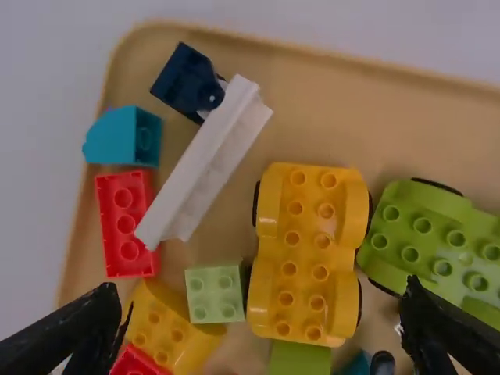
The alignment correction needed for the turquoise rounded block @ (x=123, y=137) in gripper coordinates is 7.5 centimeters to the left and 2.4 centimeters up.
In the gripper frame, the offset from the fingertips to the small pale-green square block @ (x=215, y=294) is 2.4 centimeters to the left, 5.6 centimeters down and 5.8 centimeters forward.
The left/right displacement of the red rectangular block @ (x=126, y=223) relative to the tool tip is 8.1 centimeters to the left.
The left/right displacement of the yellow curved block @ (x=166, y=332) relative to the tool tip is 5.3 centimeters to the left.
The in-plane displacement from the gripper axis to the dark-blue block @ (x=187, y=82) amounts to 3.7 centimeters to the left and 5.3 centimeters up.
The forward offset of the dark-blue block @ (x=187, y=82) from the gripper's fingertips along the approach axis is 10.1 centimeters.
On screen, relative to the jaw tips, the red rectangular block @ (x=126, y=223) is higher.
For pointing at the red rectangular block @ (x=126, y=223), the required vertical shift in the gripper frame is down.
